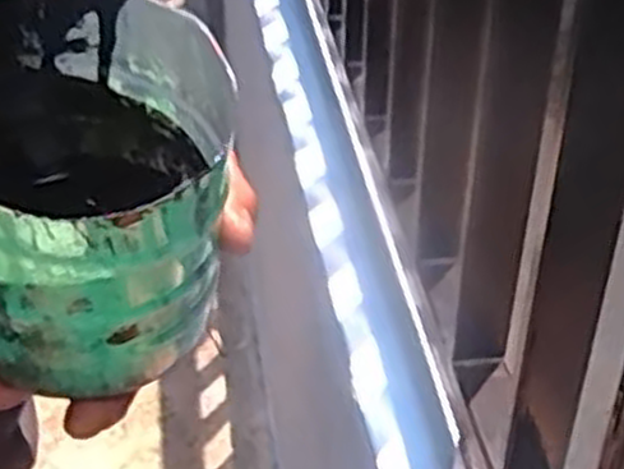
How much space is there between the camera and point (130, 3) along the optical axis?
34.4 cm

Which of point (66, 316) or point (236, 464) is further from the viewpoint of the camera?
point (236, 464)

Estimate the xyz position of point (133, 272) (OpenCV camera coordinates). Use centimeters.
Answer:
(-5.5, 1.2, 30.7)

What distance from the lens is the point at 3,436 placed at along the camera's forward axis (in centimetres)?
98.8

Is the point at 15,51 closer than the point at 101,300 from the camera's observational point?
No

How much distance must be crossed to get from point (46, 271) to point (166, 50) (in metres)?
0.095

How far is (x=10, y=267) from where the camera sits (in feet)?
0.988

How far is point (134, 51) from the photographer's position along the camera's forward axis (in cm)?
35.8

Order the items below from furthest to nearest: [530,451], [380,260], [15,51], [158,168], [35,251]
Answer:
[380,260]
[530,451]
[158,168]
[15,51]
[35,251]

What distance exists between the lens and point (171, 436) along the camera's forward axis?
1.291 meters

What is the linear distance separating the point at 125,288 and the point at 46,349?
0.042m

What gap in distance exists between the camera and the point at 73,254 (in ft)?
0.969

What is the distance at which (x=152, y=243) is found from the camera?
0.994 ft

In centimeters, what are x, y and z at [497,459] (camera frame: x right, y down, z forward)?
(10.0, 12.2, 52.0)

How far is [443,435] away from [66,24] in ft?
1.392

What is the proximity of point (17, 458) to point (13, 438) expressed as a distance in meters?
0.019

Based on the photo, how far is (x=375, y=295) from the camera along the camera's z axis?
79.2 centimetres

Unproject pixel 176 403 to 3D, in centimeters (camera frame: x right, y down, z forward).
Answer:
(-18.3, 22.9, 134.1)

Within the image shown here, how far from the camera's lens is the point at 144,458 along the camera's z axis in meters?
1.262

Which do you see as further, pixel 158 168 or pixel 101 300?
pixel 158 168

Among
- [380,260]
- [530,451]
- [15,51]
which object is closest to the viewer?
[15,51]

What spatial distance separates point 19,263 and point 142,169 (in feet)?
0.352

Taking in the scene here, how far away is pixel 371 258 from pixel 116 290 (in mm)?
529
